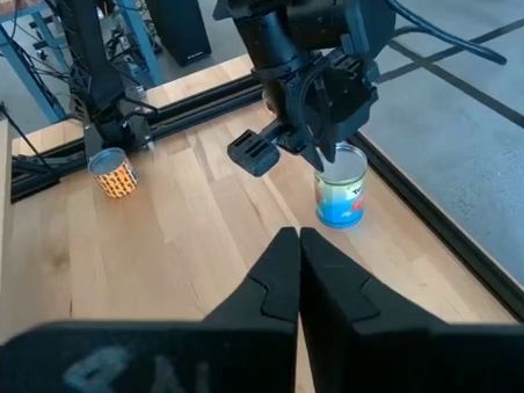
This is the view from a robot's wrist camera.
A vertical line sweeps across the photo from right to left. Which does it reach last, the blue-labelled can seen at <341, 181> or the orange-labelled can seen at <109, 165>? the orange-labelled can
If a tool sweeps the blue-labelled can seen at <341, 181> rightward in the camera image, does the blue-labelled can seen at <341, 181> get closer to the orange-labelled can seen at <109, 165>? no
